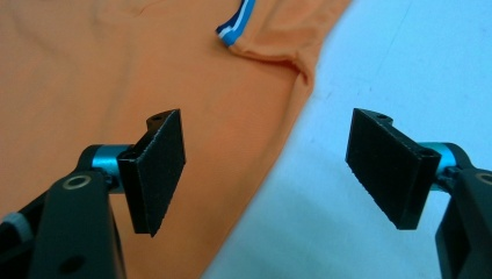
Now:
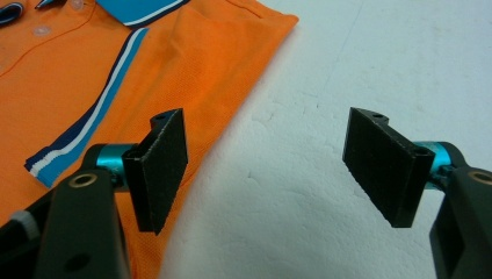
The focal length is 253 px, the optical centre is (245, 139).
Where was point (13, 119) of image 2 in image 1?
[104, 84]
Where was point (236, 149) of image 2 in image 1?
[298, 120]
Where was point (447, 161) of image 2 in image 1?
on the gripper
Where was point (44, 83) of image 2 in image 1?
[127, 57]
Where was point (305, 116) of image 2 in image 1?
[359, 98]
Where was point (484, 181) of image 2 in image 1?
on the gripper
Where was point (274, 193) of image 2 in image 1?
[334, 157]
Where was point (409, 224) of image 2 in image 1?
on the gripper
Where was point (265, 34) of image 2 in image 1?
[320, 27]
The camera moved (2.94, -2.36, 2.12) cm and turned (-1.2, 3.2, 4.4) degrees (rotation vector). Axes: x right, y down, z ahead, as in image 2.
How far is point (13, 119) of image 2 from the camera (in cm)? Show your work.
In image 1: (104, 84)
Lens distortion: small
Without the rotation = (104, 84) rotated by (1.2, -3.2, -4.4) degrees = (80, 88)
Parallax in x = 80 - 13 = 67 px
Pixels from centre = 80 - 245 = -165 px
Depth = (focal length * move right - pixels from centre * move ahead) / parallax = (253 * 2.94 - (-165) * 2.12) / 67 = (743.82 - (-349.8)) / 67 = 1093.62 / 67 = 16.3 cm
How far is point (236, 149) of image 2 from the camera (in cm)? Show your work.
In image 1: (298, 120)
Lens distortion: small
Without the rotation = (298, 120) rotated by (1.2, -3.2, -4.4) degrees = (282, 111)
Parallax in x = 282 - 236 = 46 px
Pixels from centre = 282 - 245 = 37 px
Depth = (focal length * move right - pixels from centre * move ahead) / parallax = (253 * 2.94 - 37 * 2.12) / 46 = (743.82 - 78.44) / 46 = 665.38 / 46 = 14.5 cm
